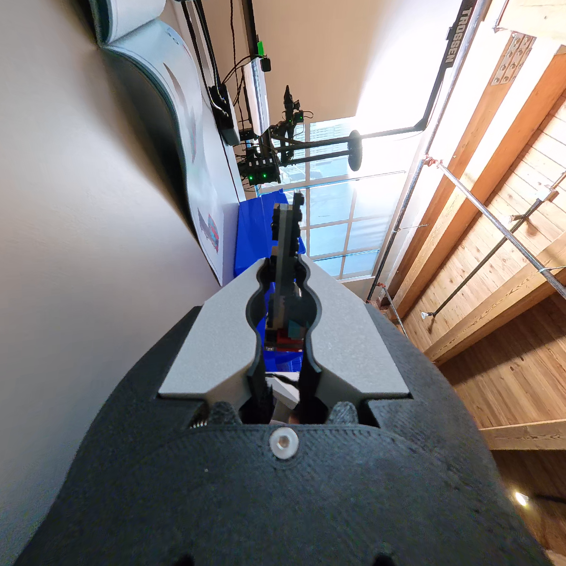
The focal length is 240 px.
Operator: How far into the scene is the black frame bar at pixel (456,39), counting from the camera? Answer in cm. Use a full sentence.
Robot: Relative to the camera, the black frame bar at pixel (456,39) sits at a depth of 123.8 centimetres.
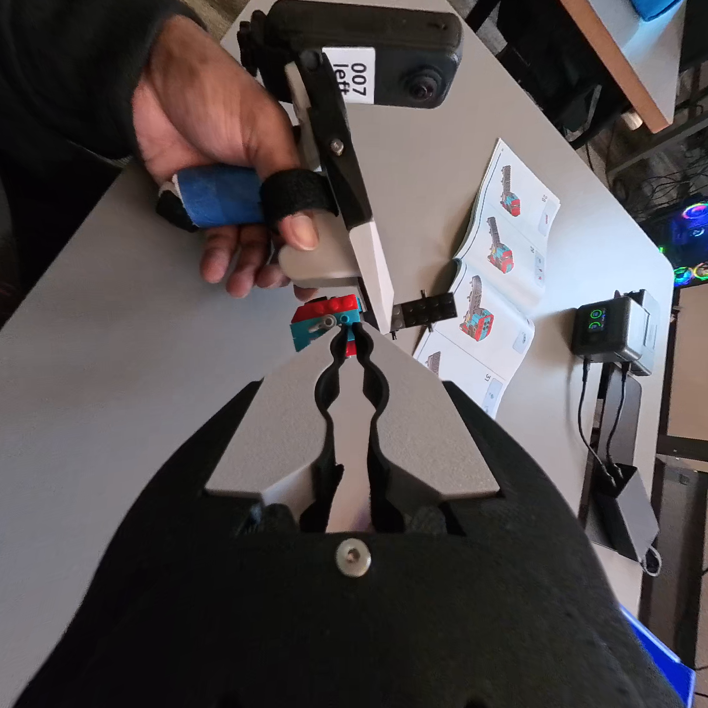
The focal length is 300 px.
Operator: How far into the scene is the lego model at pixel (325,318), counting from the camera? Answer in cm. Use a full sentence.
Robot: Relative to the camera, the lego model at pixel (325,318) sits at a depth of 15.9 centimetres.
